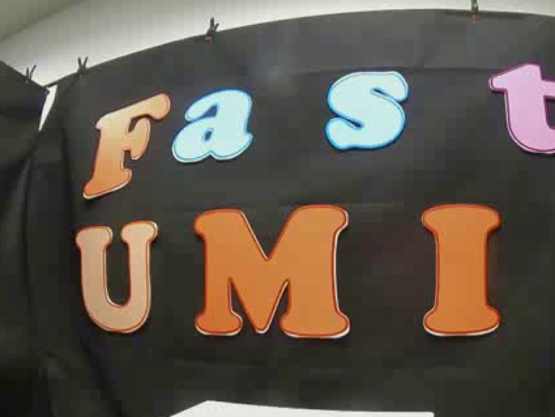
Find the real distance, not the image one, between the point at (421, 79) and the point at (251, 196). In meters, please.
0.495
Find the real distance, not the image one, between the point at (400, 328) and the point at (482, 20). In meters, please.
0.920
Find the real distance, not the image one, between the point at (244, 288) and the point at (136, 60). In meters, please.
0.857
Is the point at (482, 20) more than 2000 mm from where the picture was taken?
no
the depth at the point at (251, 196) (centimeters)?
94.4
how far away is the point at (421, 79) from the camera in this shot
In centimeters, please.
90.9
